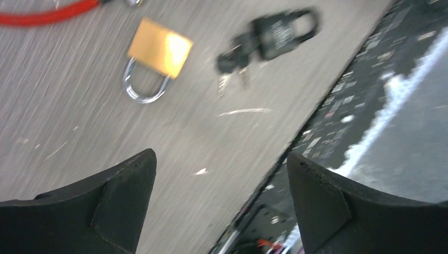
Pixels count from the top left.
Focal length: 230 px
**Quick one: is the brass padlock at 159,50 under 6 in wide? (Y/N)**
Y

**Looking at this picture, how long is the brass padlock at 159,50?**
4.1 in

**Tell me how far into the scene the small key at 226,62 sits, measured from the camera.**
12.4 in

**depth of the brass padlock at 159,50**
11.2 in

